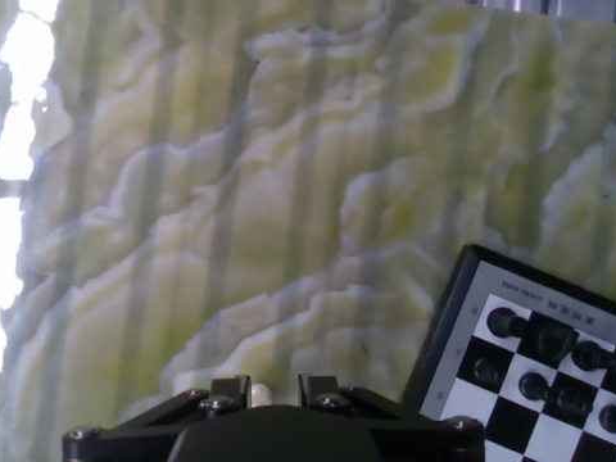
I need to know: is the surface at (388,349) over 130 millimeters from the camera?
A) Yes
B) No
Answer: A)
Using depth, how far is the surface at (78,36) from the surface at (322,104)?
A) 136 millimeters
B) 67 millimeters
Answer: A)
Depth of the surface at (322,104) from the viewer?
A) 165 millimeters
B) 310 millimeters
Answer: B)
